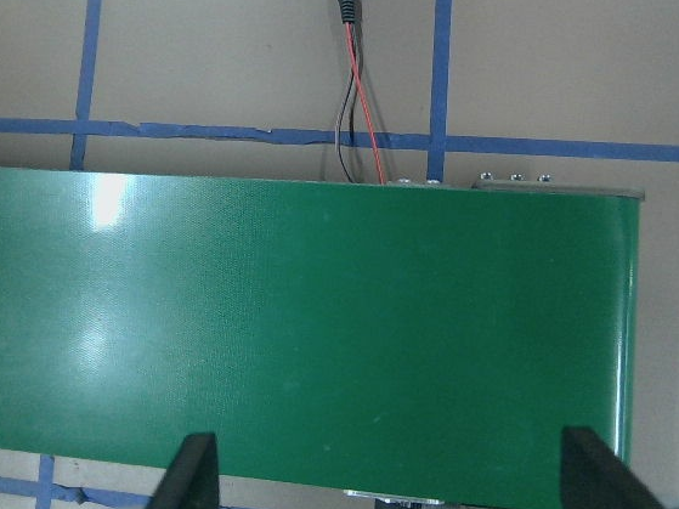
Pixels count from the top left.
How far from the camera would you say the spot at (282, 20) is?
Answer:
36.2 cm.
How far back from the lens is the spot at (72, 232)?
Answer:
29.8 cm.
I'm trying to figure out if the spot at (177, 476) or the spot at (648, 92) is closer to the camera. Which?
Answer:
The spot at (177, 476).
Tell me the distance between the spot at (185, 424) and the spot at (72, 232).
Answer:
11.7 cm.
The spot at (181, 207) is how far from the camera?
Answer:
29.0 cm.
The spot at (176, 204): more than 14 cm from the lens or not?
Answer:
Yes.
